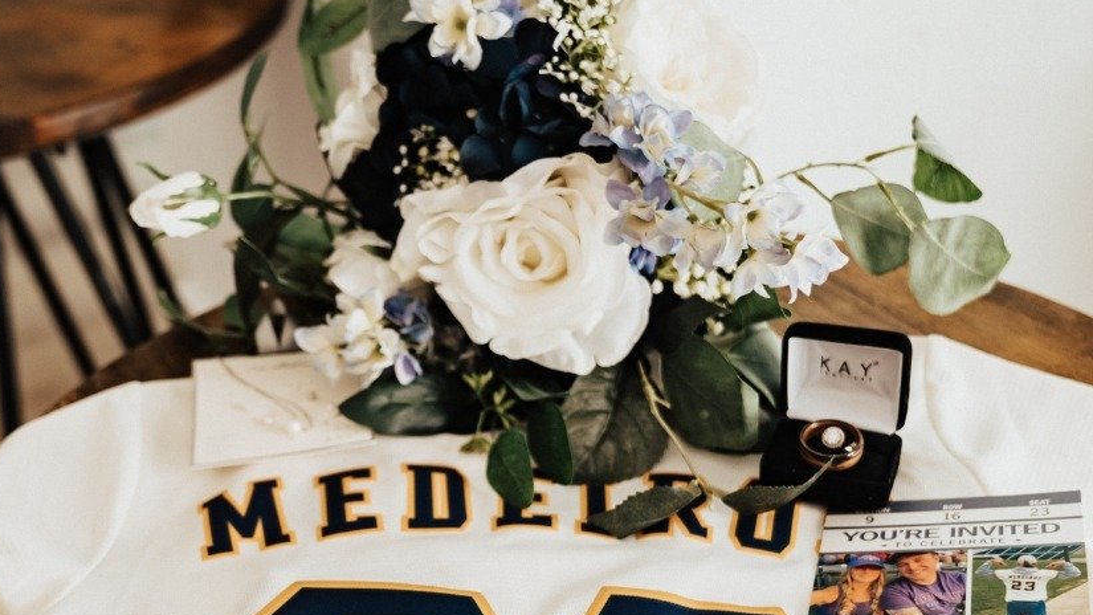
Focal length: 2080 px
Q1. From where this photo was taken, how far away is the jersey sleeve seen at x=13, y=549?
A1. The depth is 93.5cm.

Q2. What's the distance to the spot at pixel x=1045, y=223 from the camera position?
A2. 135.1cm.

Q3. What's the distance to the ring box seen at x=841, y=398 from the camera position?
A3. The depth is 94.5cm.

Q4. Camera-to-spot at pixel x=778, y=583 range?
A4. I'd say 89.4cm.

Q5. Work out which of the spot at pixel x=545, y=322 and the spot at pixel x=125, y=44 is closer to the camera.
A5. The spot at pixel x=545, y=322 is nearer the lens.

Q6. Roughly how far is the ring box seen at x=841, y=398 from the spot at pixel x=1045, y=223 in the actual scene?
A6. Around 46.7cm.

